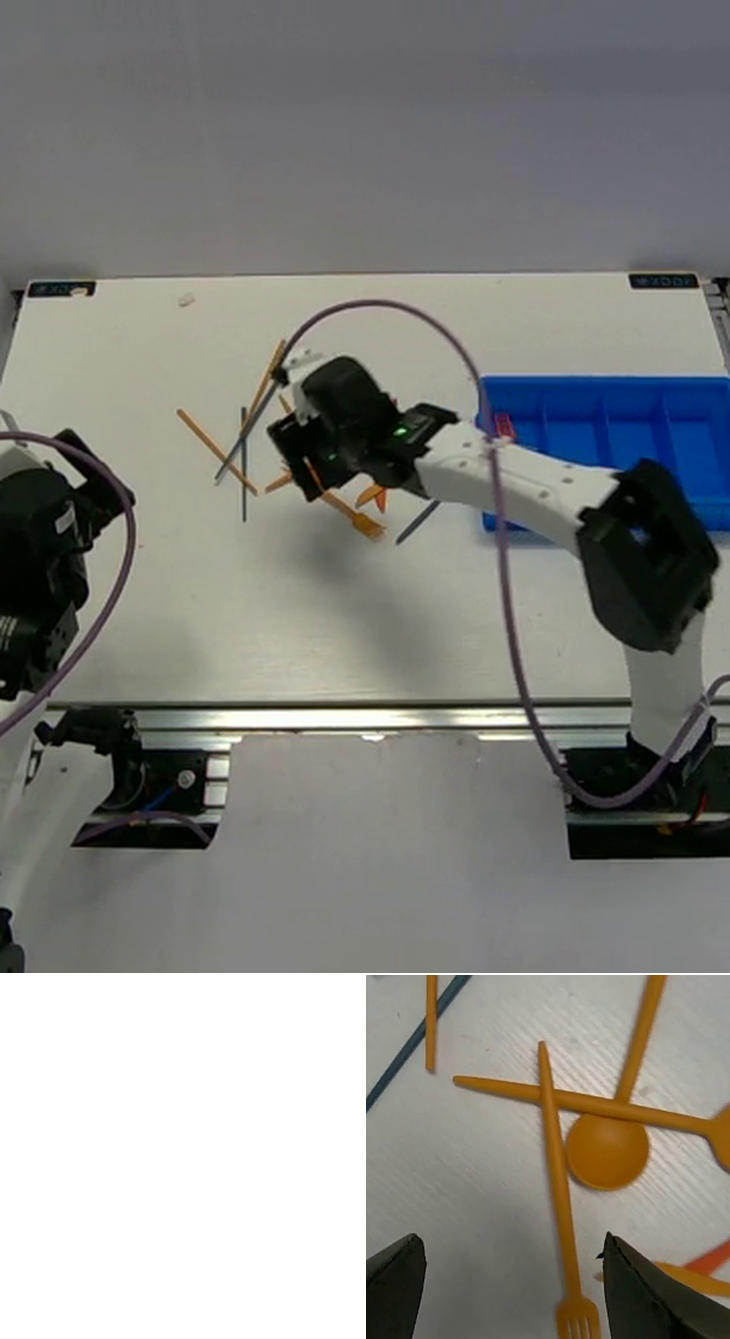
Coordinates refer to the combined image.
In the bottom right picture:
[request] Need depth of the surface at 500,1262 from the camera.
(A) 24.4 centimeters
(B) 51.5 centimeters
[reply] A
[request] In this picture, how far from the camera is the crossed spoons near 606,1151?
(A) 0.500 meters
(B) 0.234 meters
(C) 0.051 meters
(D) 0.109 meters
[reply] B
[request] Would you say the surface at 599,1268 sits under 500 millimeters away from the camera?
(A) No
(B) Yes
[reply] B
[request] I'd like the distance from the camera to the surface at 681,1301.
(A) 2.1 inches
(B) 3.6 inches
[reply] B
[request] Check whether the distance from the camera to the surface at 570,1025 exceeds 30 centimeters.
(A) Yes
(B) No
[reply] B
